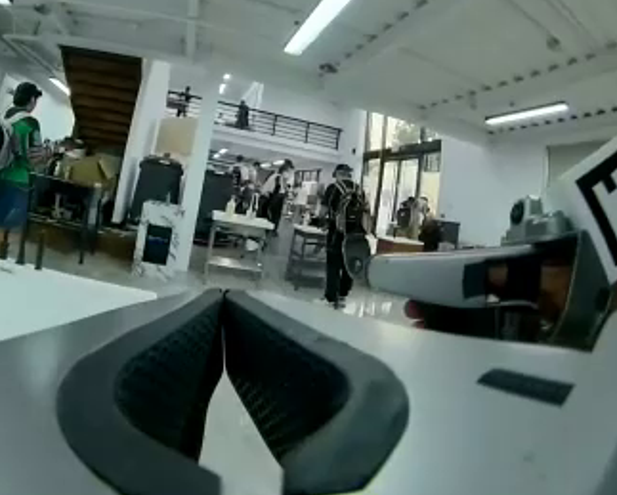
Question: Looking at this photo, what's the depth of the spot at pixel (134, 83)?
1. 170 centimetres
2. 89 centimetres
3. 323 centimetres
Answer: 3

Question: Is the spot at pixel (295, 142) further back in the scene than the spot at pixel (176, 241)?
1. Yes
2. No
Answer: 1

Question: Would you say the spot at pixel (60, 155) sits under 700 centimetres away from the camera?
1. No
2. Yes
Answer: 2

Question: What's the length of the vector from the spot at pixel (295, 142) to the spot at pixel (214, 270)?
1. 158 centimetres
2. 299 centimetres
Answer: 2

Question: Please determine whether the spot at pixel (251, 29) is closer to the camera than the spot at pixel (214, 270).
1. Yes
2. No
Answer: 1

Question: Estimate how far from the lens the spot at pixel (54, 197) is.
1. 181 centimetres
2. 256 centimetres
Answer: 2

